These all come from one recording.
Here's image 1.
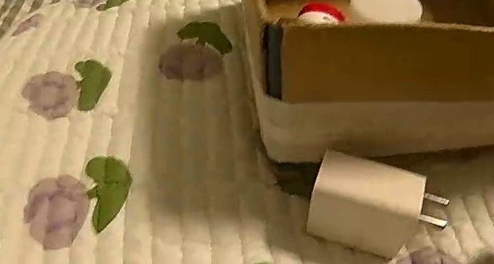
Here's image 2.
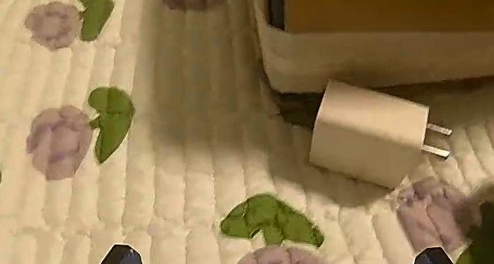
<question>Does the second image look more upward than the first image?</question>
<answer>No.</answer>
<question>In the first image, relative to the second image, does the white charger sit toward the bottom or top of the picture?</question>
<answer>Bottom.</answer>
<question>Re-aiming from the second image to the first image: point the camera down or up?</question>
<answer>Up.</answer>
